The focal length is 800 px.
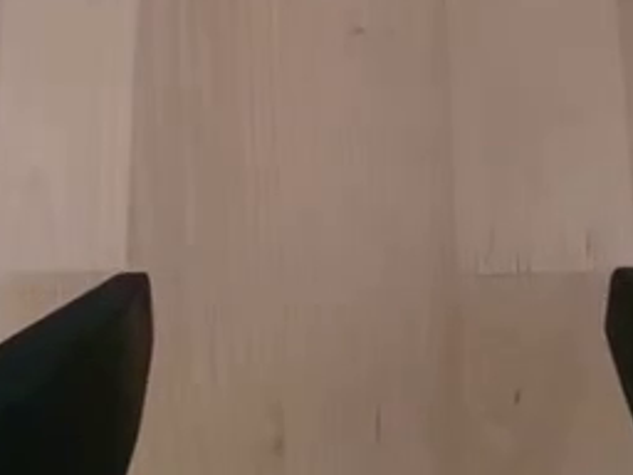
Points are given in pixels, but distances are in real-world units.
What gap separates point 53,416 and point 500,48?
182 mm

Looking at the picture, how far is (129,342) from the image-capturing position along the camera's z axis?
9.3 centimetres

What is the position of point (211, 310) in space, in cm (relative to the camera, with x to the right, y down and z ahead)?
(-2.9, 2.0, 22.8)

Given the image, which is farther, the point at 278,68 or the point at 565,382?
the point at 278,68

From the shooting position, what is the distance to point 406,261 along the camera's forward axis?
220 millimetres

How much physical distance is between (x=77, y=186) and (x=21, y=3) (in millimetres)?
65

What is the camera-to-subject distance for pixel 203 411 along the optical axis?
22.4 cm

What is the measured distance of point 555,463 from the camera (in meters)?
0.207

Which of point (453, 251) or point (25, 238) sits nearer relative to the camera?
point (453, 251)

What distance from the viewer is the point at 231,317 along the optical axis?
227mm

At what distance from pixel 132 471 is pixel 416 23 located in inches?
5.83

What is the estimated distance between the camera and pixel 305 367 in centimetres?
22.1

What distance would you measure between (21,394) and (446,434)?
158mm

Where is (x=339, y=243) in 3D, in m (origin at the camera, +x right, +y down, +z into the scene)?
(0.006, 0.001, 0.224)

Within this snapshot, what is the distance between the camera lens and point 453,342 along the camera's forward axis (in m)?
0.215

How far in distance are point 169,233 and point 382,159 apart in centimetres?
6.4

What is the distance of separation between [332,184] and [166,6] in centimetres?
7.7

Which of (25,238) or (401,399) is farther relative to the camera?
(25,238)

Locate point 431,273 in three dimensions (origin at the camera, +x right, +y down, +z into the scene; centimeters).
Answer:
(3.1, 0.9, 21.9)

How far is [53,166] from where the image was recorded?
0.795 feet

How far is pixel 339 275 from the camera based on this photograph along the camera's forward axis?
0.223 meters
